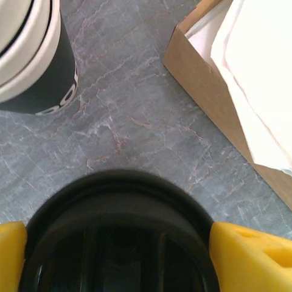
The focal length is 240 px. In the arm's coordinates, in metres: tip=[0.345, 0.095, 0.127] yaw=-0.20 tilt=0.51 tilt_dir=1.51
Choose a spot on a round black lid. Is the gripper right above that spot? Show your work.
Round black lid: at (118, 201)
Going straight down, the gripper lands at: (128, 191)
Offset right in the picture ≈ 0.000 m
Offset up in the picture ≈ 0.013 m (as if seen from straight overhead; perspective puts the point's pixel below the landing spot)
Picture right, in the arm's axes = (cos(yaw), sin(yaw)) = (cos(-0.20), sin(-0.20)) = (0.980, -0.199)
Picture up, in the arm's axes = (-sin(yaw), cos(yaw)) = (0.199, 0.980)
Move = offset right × picture right + offset up × picture up = 0.000 × (0.980, -0.199) + 0.013 × (0.199, 0.980) = (0.003, 0.013) m
Target = tip + move = (0.345, 0.095) + (0.003, 0.013) = (0.348, 0.108) m
Distance to move = √(0.003² + 0.013²) = 0.013 m
Lined up (within 0.02 m)? 0.013 < 0.02, so yes
